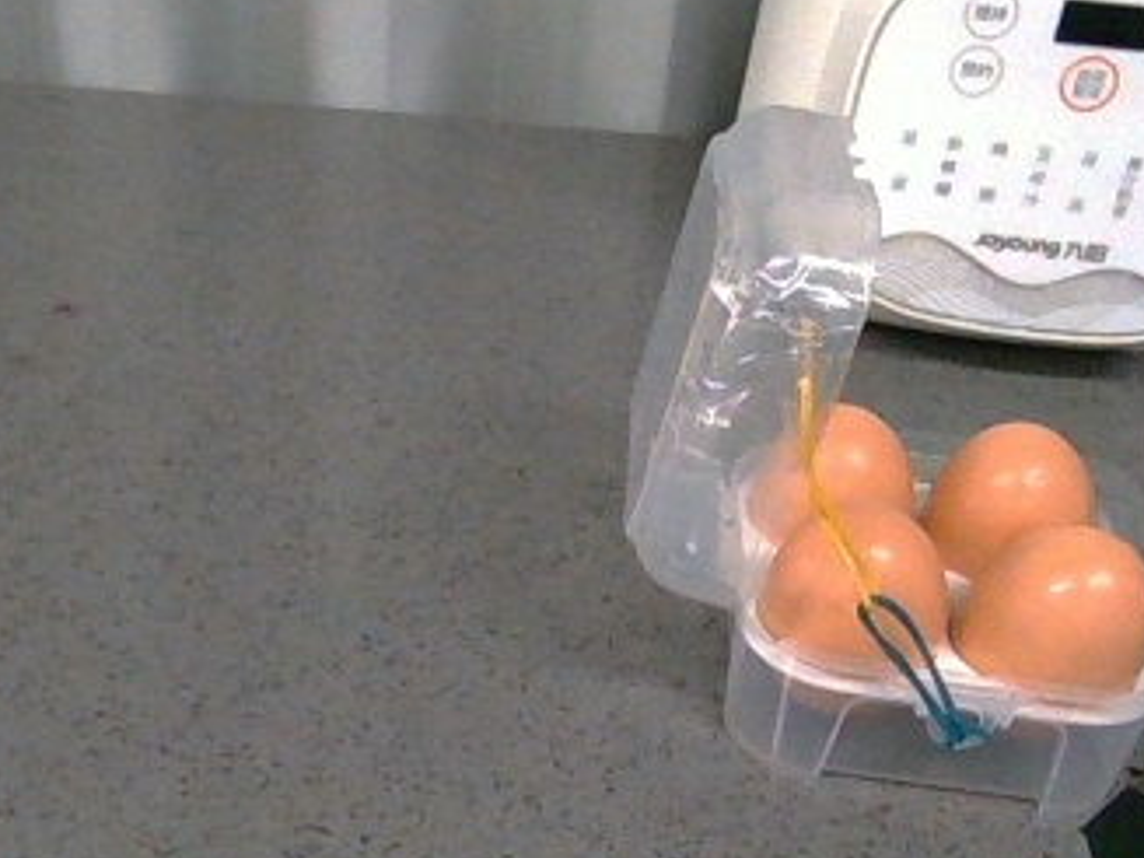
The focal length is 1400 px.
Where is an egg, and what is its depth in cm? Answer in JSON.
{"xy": [1061, 611], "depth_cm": 30.7}
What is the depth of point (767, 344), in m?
0.287
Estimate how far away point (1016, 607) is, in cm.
31.3
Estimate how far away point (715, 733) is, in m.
0.345
